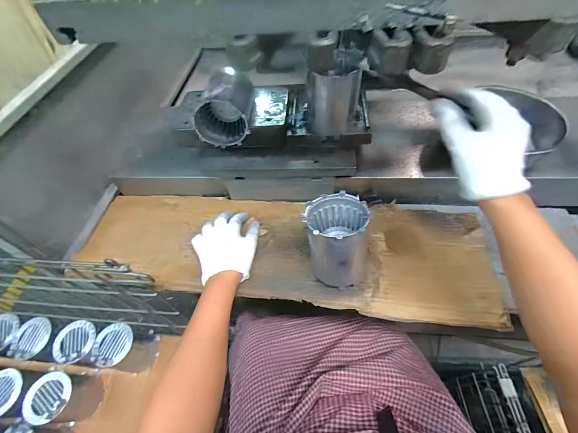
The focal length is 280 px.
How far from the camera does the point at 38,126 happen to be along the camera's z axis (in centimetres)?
48.5

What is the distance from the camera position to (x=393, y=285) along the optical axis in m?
0.462

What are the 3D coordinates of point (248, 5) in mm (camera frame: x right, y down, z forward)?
(-38, -195, 262)

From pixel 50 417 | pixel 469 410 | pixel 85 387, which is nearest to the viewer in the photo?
pixel 50 417

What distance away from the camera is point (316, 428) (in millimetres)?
422

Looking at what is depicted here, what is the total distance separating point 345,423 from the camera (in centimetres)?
42.6

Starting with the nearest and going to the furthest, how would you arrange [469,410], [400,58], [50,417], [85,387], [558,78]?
[400,58]
[50,417]
[85,387]
[469,410]
[558,78]

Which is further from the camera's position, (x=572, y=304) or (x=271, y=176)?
(x=271, y=176)

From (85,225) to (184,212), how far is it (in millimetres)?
212

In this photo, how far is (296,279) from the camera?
479 mm

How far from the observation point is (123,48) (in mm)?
605

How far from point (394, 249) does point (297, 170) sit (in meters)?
0.221

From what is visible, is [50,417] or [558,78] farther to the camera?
[558,78]

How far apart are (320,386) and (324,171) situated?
1.220 ft

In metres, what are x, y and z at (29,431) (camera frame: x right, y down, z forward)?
(-0.486, 0.404, 0.531)

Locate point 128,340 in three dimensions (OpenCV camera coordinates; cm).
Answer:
(-34.3, 26.7, 60.7)

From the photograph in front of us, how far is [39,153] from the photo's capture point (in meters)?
0.488

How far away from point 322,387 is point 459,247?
1.091 ft

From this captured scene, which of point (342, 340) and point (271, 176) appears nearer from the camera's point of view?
point (271, 176)

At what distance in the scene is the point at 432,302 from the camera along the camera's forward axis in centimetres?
44.5

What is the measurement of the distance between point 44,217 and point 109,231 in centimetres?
10.3

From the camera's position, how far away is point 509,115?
0.291 meters

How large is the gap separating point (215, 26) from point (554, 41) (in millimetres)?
322
